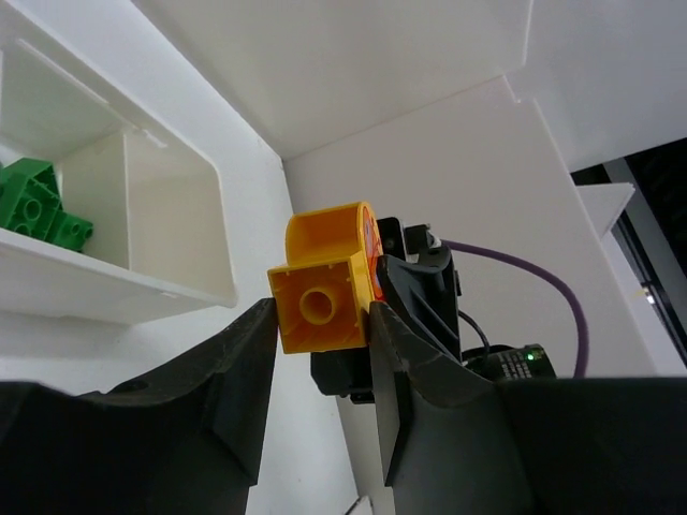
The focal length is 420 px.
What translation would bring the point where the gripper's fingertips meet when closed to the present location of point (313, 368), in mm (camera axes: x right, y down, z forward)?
(-11, 41, 78)

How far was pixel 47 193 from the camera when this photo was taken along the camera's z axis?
0.833 feet

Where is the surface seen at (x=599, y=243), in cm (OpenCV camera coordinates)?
(45.3, -3.7, 74.3)

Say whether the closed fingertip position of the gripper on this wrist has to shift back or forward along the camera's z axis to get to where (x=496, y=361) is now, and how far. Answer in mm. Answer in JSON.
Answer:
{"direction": "forward", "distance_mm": 137}

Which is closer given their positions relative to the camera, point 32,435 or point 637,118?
point 32,435

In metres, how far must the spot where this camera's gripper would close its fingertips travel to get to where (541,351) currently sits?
0.197

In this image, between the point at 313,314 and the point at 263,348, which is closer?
the point at 263,348

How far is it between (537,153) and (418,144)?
234 millimetres

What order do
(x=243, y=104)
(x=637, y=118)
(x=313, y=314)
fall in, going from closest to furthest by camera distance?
1. (x=313, y=314)
2. (x=243, y=104)
3. (x=637, y=118)

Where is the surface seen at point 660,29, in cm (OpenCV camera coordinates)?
(68.4, -50.8, 90.4)

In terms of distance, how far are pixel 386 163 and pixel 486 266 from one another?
300 mm

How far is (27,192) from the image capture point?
0.245 m

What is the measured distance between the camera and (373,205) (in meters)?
0.881

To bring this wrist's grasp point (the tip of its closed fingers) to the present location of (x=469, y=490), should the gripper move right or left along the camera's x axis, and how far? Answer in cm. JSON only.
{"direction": "right", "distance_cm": 2.1}

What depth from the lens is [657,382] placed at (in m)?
0.034

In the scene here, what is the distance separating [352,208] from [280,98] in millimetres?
684

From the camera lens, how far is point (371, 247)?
17.7 cm

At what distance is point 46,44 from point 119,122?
6.9 centimetres

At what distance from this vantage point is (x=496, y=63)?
828mm

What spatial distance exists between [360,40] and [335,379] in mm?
635

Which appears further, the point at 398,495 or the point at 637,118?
the point at 637,118

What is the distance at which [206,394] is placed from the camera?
7.1 centimetres

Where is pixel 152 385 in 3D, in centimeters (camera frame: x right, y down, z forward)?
(-3.4, 2.2, 7.4)

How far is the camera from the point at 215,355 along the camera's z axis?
93 mm

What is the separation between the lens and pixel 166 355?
380 mm

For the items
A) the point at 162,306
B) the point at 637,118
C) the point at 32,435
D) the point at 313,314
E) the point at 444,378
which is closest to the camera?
the point at 32,435

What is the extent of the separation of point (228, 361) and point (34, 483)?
0.054m
